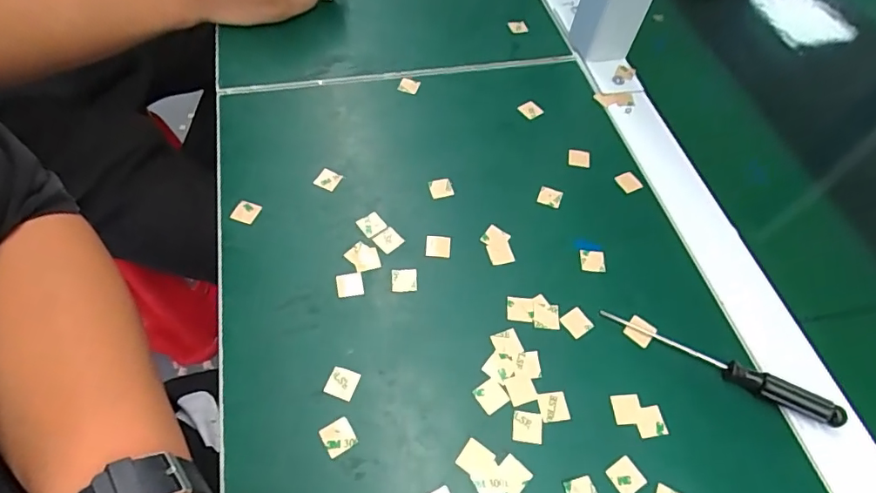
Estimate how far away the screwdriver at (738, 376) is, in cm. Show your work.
Edge pixels: (599, 314), (847, 418)
Physical size parallel to the image plane ≈ 15.3 cm
Size in pixels = √((847 - 599)² + (418 - 314)²) = 269 px
Focal length ≈ 500 px
Depth = focal length × physical size / size in pixels = 500 × 15.3 / 269 = 28.4 cm
